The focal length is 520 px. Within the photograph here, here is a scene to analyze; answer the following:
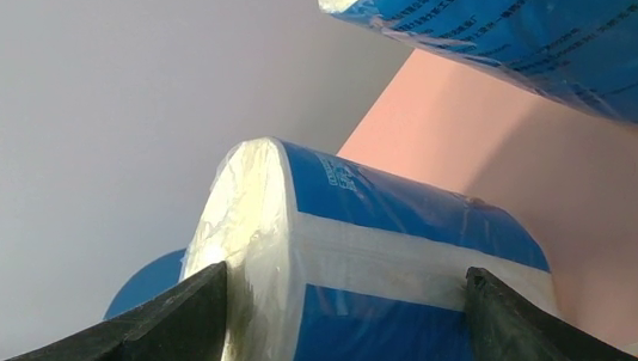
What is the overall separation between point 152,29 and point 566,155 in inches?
11.44

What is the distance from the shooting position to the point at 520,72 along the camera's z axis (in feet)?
0.40

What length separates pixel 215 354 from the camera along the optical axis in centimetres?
13.0

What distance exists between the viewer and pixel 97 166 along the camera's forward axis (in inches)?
18.32

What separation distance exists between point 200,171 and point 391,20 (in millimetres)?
388

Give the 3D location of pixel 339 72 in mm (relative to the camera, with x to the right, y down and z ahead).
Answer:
(17, -82, 403)

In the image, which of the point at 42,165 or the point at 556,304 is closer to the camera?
the point at 556,304

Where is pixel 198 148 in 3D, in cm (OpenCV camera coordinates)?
(-10.1, -2.6, 45.6)

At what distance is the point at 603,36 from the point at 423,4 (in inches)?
1.48

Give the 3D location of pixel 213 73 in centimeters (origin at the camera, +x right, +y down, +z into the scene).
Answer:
(-7.7, -7.8, 39.7)

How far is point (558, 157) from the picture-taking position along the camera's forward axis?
18.1cm

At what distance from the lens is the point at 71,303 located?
2.164 feet

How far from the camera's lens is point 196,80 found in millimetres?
401

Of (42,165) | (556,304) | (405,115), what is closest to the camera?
(556,304)

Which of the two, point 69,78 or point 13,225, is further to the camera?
point 13,225

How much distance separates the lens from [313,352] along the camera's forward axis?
11.9 centimetres

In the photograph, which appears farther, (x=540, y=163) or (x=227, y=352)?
(x=540, y=163)

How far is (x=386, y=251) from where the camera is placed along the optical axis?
13.4 cm

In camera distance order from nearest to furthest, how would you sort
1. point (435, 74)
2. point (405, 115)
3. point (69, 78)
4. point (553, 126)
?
1. point (553, 126)
2. point (435, 74)
3. point (405, 115)
4. point (69, 78)

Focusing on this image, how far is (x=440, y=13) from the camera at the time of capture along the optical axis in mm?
101

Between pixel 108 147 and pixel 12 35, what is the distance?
111 mm

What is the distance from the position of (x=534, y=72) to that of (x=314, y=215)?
0.06m

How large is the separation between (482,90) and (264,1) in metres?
0.18
